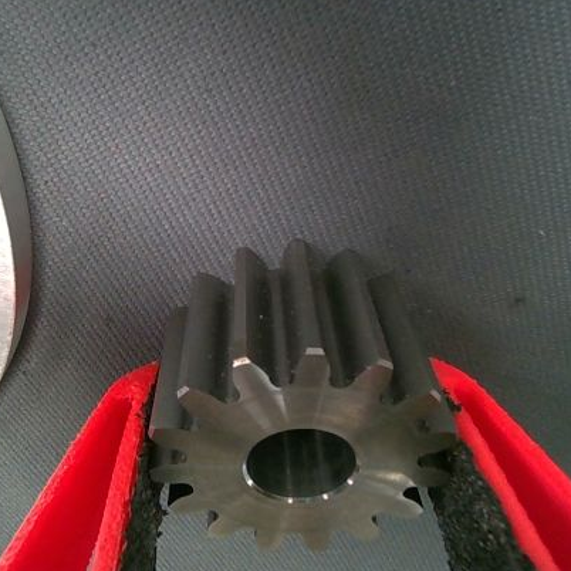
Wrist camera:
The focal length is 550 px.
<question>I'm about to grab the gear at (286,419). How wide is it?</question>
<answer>4.3 cm.</answer>
